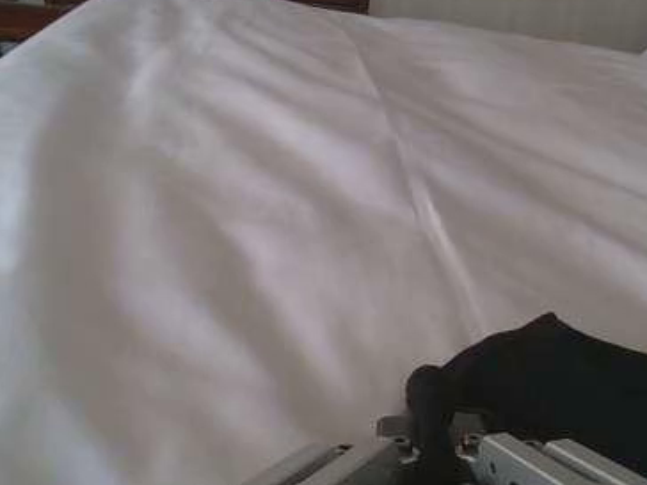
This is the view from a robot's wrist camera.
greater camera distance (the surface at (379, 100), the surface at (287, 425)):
the surface at (379, 100)
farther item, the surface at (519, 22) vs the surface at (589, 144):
the surface at (519, 22)
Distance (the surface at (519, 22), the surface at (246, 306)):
318 centimetres
